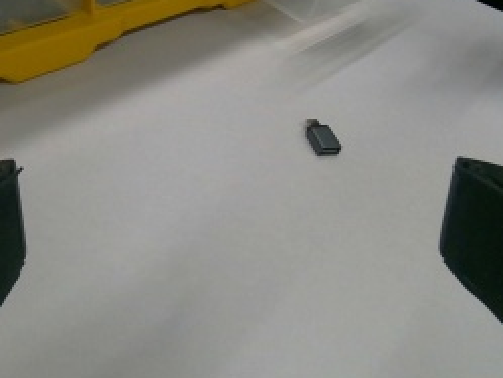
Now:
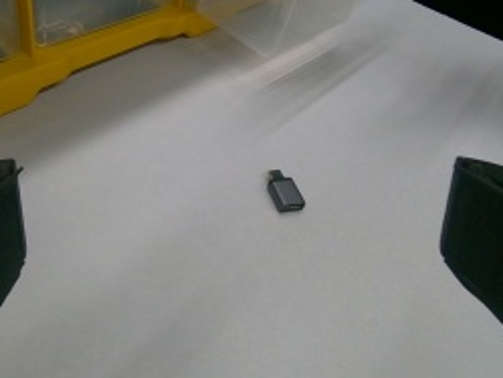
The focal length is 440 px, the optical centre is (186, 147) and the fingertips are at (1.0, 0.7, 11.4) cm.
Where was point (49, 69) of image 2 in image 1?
[105, 27]
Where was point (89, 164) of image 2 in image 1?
[142, 111]
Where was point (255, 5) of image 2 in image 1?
out of view
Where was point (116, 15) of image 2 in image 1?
out of view
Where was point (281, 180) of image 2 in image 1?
[319, 127]
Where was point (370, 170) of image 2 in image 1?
[400, 125]
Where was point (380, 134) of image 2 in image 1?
[408, 96]
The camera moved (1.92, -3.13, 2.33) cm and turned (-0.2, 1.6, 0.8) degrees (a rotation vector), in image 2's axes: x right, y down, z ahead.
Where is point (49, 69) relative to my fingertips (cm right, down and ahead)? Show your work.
In image 1: (105, 27)
Lens distortion: small
With the camera's turn undone = (105, 27) rotated by (0.2, -1.6, -0.8) degrees = (90, 26)
Shift in y = 26 - 69 = -43 px
Pixels from centre = 26 - 147 = -121 px
Depth = (focal length × move down - pixels from centre × move ahead) / shift = (440 × (-3.13) - (-121) × 2.33) / (-43) = (-1377.2 - (-281.93)) / (-43) = -1095.27 / (-43) = 25.5 cm
Right of the camera = (x - centre x) × depth / focal length = (49 - 186) × 25.5 / 440 = -7.9 cm
Down from the camera = (y - centre y) × depth / focal length = (69 - 147) × 25.5 / 440 = -4.5 cm
From the fingertips = (right, down, depth) - fingertips = (-7.9, -4.5, 25.5) - (1.0, 0.7, 11.4) = (-8.9, -5.2, 14.1) cm
Between the fingers? no
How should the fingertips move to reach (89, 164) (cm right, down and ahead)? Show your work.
In image 1: (142, 111)
Lens distortion: small
With the camera's turn undone = (142, 111) rotated by (0.2, -1.6, -0.8) degrees = (129, 110)
Shift in y = 110 - 164 = -54 px
Pixels from centre = 110 - 147 = -37 px
Depth = (focal length × move down - pixels from centre × move ahead) / shift = (440 × (-3.13) - (-37) × 2.33) / (-54) = (-1377.2 - (-86.21)) / (-54) = -1290.99 / (-54) = 23.9 cm
Right of the camera = (x - centre x) × depth / focal length = (89 - 186) × 23.9 / 440 = -5.3 cm
Down from the camera = (y - centre y) × depth / focal length = (164 - 147) × 23.9 / 440 = 0.9 cm
From the fingertips = (right, down, depth) - fingertips = (-5.3, 0.9, 23.9) - (1.0, 0.7, 11.4) = (-6.3, 0.2, 12.5) cm
Between the fingers? no
